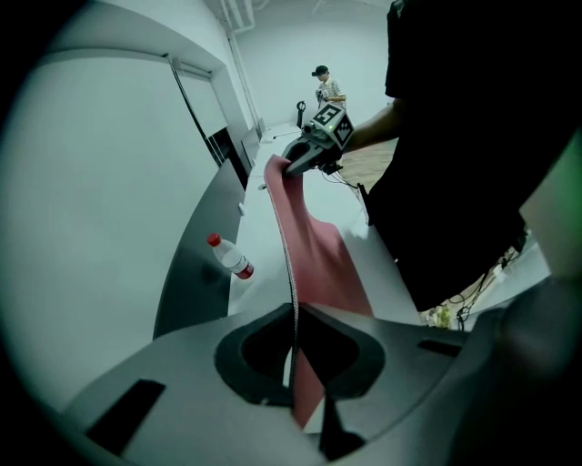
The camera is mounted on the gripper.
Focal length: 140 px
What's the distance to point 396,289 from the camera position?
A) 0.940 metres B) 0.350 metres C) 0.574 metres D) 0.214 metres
B)
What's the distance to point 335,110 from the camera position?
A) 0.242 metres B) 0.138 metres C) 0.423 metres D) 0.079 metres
A)
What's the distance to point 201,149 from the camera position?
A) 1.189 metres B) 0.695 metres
B)
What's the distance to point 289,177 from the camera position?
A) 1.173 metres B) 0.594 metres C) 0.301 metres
C)
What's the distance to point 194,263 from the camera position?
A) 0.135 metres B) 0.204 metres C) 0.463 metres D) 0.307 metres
D)
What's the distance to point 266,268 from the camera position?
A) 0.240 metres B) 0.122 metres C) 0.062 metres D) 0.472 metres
D)
